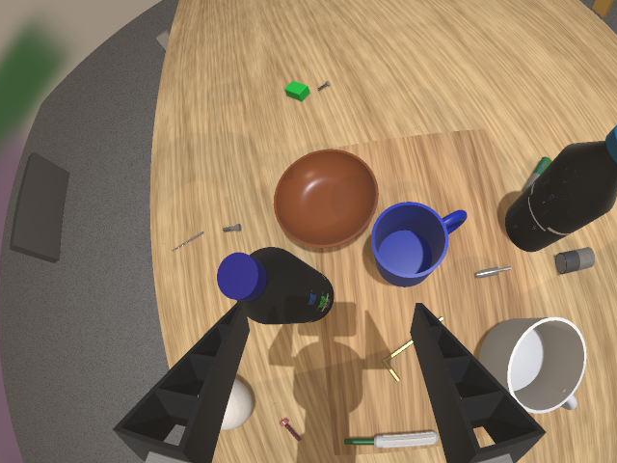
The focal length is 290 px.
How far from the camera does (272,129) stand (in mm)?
416

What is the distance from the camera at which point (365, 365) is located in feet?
0.95

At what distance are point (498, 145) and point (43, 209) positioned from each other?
2.79m

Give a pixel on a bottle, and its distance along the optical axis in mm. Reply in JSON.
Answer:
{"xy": [276, 286], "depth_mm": 194}

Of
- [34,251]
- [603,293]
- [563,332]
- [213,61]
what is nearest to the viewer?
[563,332]

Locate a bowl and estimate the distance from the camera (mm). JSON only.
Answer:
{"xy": [326, 198], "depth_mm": 355}

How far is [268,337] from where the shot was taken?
0.33 meters

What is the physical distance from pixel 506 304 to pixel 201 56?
72.7cm

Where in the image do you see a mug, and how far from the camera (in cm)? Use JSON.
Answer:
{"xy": [412, 241], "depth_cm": 31.2}

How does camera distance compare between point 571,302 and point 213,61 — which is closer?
point 571,302

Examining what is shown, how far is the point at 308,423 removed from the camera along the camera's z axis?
0.939ft

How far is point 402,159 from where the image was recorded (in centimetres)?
34.8

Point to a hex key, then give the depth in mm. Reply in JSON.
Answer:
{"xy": [395, 353], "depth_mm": 281}

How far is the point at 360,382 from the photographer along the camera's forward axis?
0.940 feet

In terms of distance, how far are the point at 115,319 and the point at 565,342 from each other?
6.248 feet

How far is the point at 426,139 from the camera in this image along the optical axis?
0.35 m

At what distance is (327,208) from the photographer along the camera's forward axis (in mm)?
351

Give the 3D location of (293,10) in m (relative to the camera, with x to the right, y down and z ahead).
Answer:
(-0.046, -0.496, 0.519)

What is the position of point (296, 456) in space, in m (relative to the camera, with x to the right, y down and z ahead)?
(-0.021, 0.271, 0.276)

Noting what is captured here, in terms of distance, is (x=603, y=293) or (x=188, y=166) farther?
(x=188, y=166)

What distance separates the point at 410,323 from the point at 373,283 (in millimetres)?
62

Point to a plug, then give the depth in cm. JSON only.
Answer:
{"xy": [491, 272], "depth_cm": 27.2}

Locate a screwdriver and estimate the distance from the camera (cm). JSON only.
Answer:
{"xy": [397, 440], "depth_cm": 24.2}
